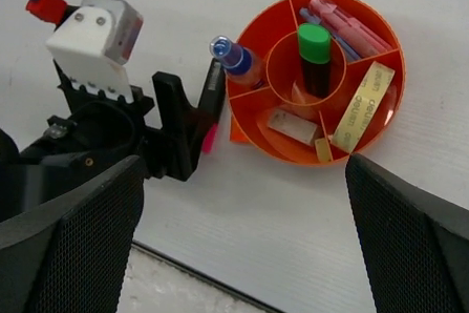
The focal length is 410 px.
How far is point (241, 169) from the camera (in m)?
0.440
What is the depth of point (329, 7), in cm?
34.9
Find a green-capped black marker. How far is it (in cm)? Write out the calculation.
Pixel: (314, 37)
Edge pixels: (301, 60), (329, 60)
Span in pixels = 329 - 301 = 28 px
Physical span: about 2.3 cm
Distance = focal length * physical span / span in pixels = 410 * 2.3 / 28 = 33.7 cm
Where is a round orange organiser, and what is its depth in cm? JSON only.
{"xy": [269, 35], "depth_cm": 38.0}
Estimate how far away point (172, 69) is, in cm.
49.0
